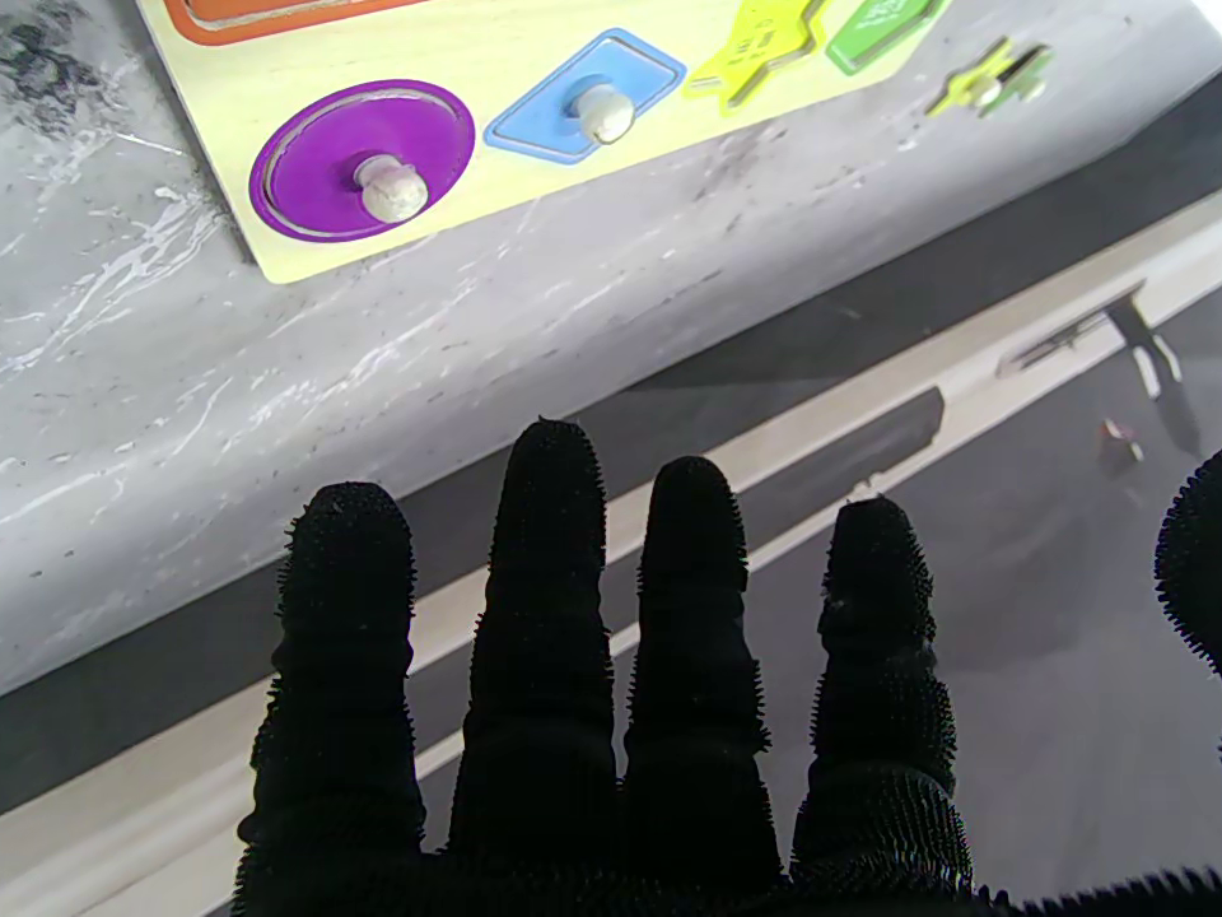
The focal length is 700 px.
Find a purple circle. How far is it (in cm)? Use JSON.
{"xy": [400, 119], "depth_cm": 14.2}
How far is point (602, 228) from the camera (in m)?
0.254
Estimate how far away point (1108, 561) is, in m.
0.680
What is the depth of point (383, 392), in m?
0.288
